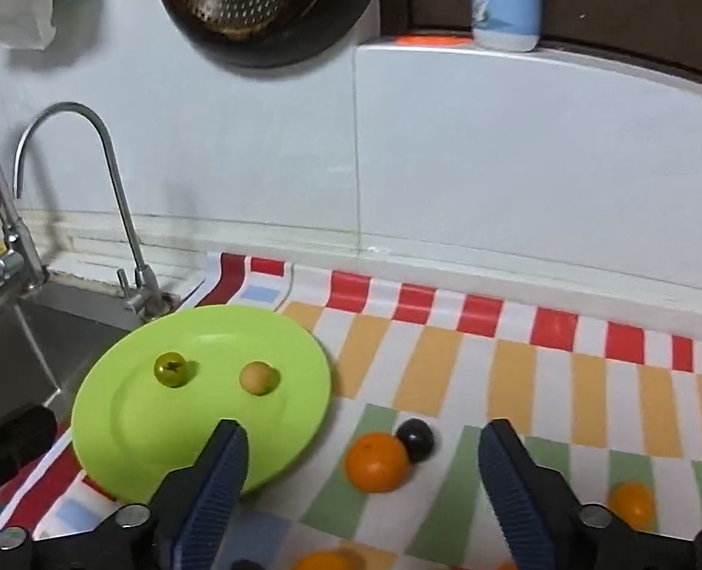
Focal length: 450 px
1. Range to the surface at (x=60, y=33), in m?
0.423 m
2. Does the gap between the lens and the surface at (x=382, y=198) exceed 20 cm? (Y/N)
Y
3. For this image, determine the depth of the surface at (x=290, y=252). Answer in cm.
47.8 cm
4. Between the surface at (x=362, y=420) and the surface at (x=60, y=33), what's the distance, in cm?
58.2 cm
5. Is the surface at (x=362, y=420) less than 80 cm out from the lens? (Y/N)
Y
